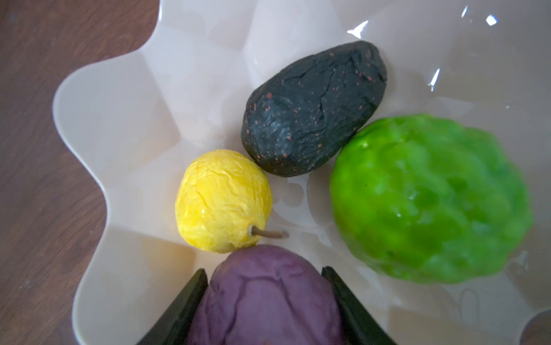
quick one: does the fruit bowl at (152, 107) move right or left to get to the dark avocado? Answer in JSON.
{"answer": "right"}

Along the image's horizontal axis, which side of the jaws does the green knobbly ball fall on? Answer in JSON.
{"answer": "right"}

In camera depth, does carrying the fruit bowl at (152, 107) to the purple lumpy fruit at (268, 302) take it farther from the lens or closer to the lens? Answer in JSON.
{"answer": "closer"}

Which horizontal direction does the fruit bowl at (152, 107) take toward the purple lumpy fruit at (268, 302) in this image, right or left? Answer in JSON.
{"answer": "right"}

